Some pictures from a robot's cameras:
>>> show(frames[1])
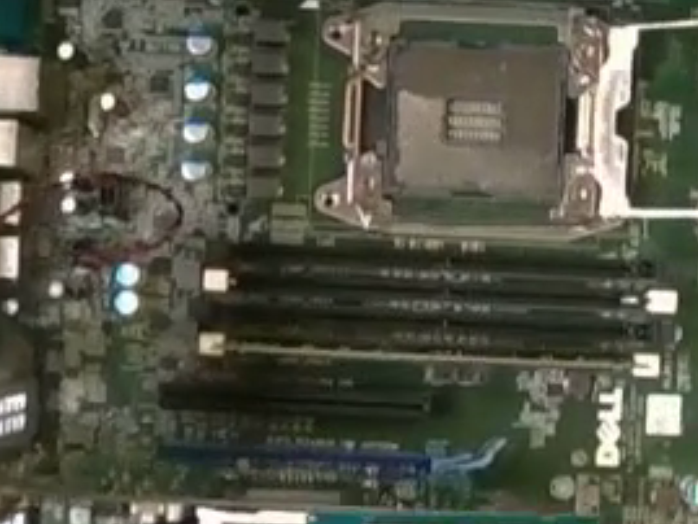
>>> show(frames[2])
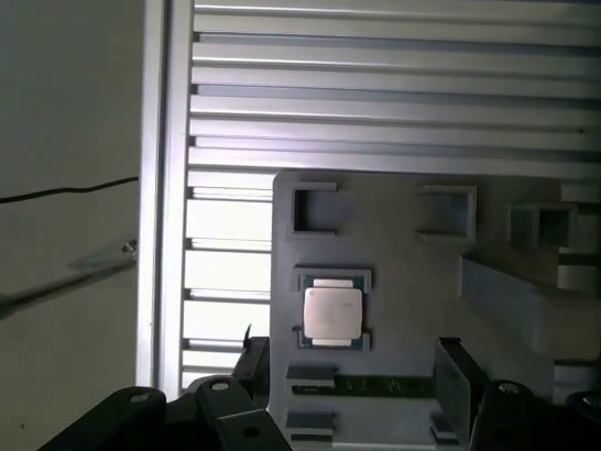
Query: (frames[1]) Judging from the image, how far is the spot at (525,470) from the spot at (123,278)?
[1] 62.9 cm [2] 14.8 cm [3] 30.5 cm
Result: 2
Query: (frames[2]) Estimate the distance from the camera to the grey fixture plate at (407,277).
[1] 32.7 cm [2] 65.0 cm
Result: 1
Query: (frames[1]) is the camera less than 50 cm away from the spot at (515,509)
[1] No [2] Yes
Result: 2
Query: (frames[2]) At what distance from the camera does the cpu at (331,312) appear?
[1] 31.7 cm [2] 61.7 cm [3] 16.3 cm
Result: 1
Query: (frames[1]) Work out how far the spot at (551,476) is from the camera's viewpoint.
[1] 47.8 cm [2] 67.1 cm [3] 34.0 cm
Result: 3
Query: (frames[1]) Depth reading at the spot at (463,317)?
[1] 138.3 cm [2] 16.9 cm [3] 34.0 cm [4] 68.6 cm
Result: 3
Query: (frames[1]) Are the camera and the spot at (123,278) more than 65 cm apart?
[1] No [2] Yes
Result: 1
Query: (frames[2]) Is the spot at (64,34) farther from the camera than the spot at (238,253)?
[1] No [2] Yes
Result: 2
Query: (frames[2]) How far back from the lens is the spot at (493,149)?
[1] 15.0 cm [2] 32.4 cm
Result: 2
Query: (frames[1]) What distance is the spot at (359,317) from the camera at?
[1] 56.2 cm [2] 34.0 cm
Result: 2
